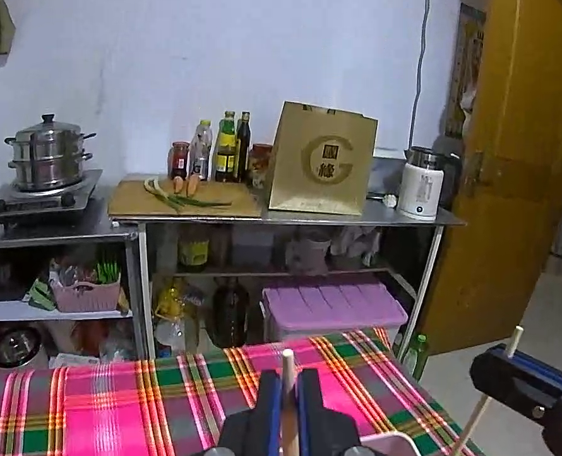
How far is the point at (363, 208) from where the picture was taken? Answer in cm. No need to be exact.
121 centimeters from the camera.
So how far is the point at (429, 383) from the point at (392, 58)? Answer in cm. No need to be exact.
Just about 140 centimeters.
Ranking the point at (429, 383) and the point at (31, 355) by distance from the camera, which comes out farther?
That would be the point at (429, 383).
Based on this photo, what's the distance between the point at (490, 436) and the point at (363, 208)? Answer in cm. No need to be exact.
Straight line: 106 centimeters.
Is the point at (384, 159) less than 300 centimeters out from the lens? Reply YES or NO.
YES
Tell me by how much the point at (392, 58) is farther from the camera than the point at (490, 436). Answer in cm. No need to be exact.
27 centimeters more distance.
